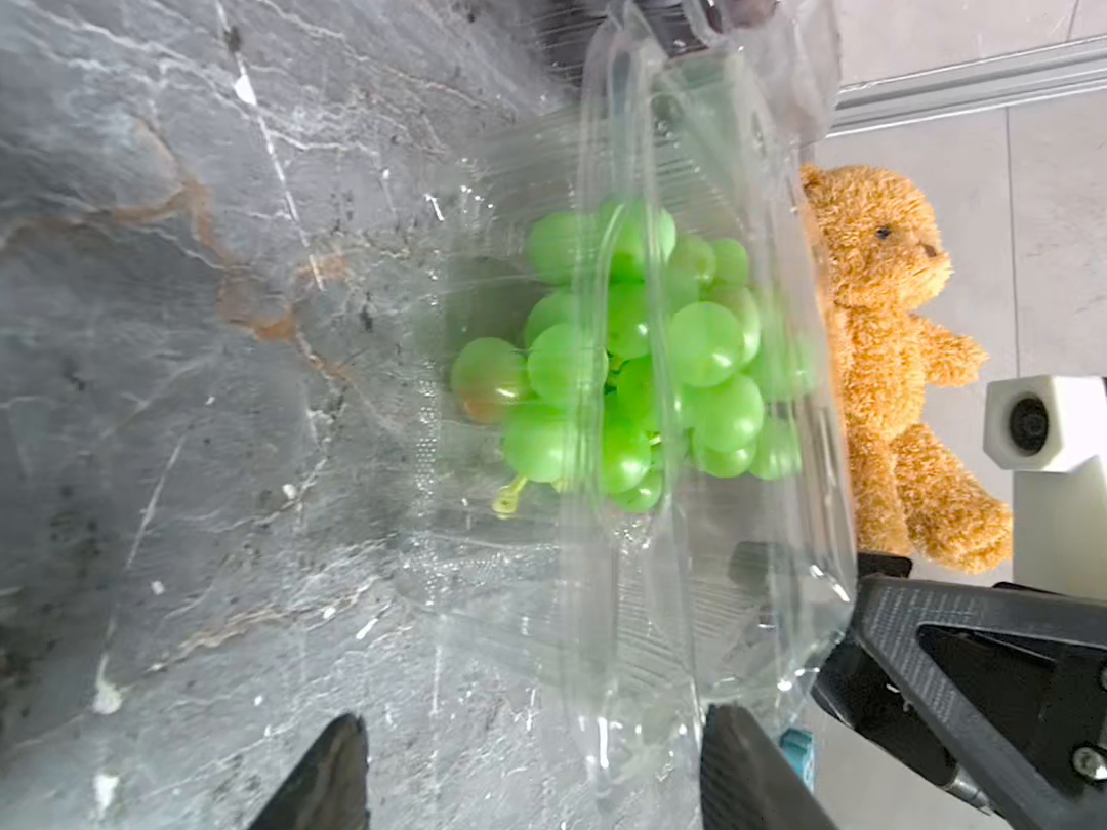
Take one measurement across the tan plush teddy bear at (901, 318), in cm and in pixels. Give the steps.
Actual size: about 27.9 cm
Edges: (879, 169), (938, 561)
Apparent size = sqrt((938 - 879)^2 + (561 - 169)^2) = 396 px
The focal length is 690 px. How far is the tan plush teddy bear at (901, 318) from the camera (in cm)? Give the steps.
Distance = focal length * actual size / apparent size = 690 * 27.9 / 396 = 48.6 cm
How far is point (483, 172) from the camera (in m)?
0.184
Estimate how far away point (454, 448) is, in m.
0.171
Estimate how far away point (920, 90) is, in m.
0.708
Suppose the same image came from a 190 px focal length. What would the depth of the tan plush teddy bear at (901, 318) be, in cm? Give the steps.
Distance = focal length * actual size / apparent size = 190 * 27.9 / 396 = 13.4 cm
